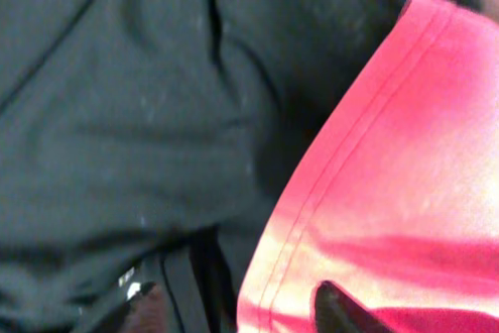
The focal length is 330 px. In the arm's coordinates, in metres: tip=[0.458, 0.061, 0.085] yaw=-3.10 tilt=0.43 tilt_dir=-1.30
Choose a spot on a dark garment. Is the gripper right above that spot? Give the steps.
Dark garment: at (121, 115)
Where the gripper would land: (253, 237)
Error right in the picture ≈ -0.077 m
Error up in the picture ≈ 0.067 m
Picture right, in the arm's axes = (cos(yaw), sin(yaw)) = (cos(-3.10), sin(-3.10)) = (-0.999, -0.042)
Picture up, in the arm's axes = (-sin(yaw), cos(yaw)) = (0.042, -0.999)
Move = error right × picture right + error up × picture up = -0.077 × (-0.999, -0.042) + 0.067 × (0.042, -0.999) = (0.080, -0.064) m
Target = tip + move = (0.458, 0.061) + (0.080, -0.064) = (0.538, -0.003) m
Length of the move = √(0.080² + (-0.064)²) = 0.102 m
Lined up (within 0.02 m)? 0.102 ≥ 0.02, so no
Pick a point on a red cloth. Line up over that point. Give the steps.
Red cloth: at (414, 218)
Where the gripper would land: (253, 237)
Error right in the picture ≈ 0.079 m
Error up in the picture ≈ 0.015 m
Picture right, in the arm's axes = (cos(yaw), sin(yaw)) = (cos(-3.10), sin(-3.10)) = (-0.999, -0.042)
Picture up, in the arm's axes = (-sin(yaw), cos(yaw)) = (0.042, -0.999)
Move = error right × picture right + error up × picture up = 0.079 × (-0.999, -0.042) + 0.015 × (0.042, -0.999) = (-0.078, -0.018) m
Target = tip + move = (0.458, 0.061) + (-0.078, -0.018) = (0.380, 0.043) m
Length of the move = √((-0.078)² + (-0.018)²) = 0.080 m
Lined up already (within 0.02 m)? 0.080 ≥ 0.02, so no
